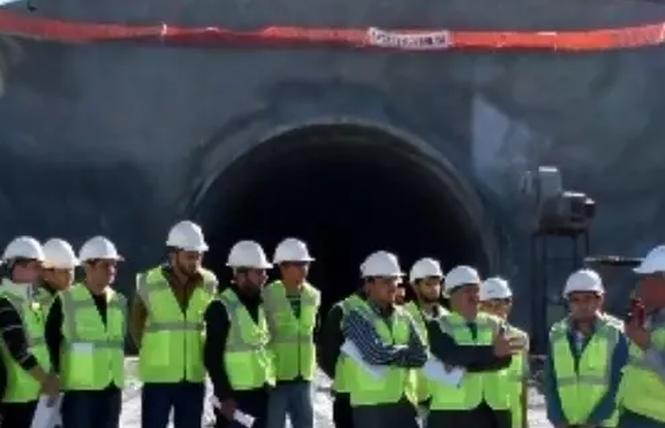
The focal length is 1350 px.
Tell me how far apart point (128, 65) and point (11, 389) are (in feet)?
64.5

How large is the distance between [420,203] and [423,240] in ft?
4.90

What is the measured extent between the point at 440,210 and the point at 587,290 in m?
18.4

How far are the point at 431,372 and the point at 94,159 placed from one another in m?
18.6

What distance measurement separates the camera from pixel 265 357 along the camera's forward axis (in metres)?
8.83

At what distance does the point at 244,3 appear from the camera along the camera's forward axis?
29.4 meters

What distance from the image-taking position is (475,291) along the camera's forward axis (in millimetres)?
8093

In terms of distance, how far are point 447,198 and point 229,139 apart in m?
4.37

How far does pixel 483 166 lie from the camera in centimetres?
2632

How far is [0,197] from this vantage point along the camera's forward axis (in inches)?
972

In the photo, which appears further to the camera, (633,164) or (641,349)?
(633,164)

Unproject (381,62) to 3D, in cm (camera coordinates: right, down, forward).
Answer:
(97, -301, 2731)

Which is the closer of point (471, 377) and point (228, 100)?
point (471, 377)

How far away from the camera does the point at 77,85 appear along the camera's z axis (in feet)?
87.9

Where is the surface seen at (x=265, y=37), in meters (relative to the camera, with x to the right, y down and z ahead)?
(-1.35, -3.54, 27.49)

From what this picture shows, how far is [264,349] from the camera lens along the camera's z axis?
8.81m

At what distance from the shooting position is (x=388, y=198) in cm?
2869

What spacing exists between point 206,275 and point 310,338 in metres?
0.84

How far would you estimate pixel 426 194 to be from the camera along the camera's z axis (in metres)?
26.7

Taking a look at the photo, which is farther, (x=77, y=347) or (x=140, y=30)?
(x=140, y=30)

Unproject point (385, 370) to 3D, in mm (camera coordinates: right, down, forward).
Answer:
(325, 958, 8212)
